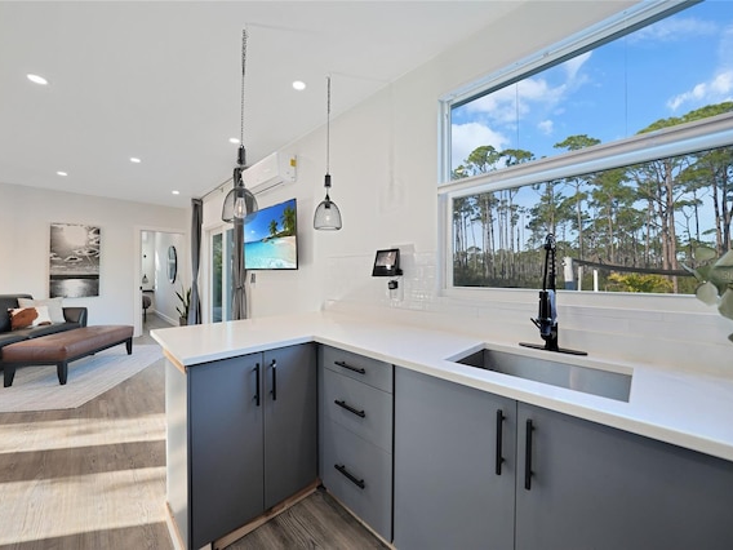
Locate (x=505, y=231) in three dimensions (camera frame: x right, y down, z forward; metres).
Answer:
(0.77, -0.24, 1.80)

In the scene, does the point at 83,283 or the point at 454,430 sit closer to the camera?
the point at 454,430

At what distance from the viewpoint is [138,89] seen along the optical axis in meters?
2.28

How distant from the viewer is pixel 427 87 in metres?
2.02

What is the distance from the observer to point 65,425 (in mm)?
2366

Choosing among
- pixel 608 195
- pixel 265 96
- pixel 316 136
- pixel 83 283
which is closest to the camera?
pixel 608 195

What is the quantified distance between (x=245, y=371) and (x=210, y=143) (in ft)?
9.35

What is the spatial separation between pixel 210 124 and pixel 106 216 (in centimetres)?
416

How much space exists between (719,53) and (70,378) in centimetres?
539

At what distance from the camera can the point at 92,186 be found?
15.9 ft

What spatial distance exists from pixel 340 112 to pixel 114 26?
1496mm

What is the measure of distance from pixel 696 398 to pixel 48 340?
5002 mm

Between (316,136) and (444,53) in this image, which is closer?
(444,53)

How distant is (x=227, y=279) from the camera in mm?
5015

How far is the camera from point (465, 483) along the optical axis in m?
1.10

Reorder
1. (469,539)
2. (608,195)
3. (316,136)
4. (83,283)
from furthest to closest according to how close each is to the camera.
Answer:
(83,283) → (316,136) → (608,195) → (469,539)

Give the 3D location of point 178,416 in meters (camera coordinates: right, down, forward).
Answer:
(-0.82, 0.61, 1.34)

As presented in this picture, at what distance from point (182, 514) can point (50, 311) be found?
15.1 ft

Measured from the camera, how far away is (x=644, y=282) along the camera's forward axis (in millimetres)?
1361

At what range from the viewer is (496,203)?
1.83 metres

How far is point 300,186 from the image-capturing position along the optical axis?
10.2 ft

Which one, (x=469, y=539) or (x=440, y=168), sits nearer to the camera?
(x=469, y=539)

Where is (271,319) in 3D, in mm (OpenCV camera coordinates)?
(-679, 317, 2211)
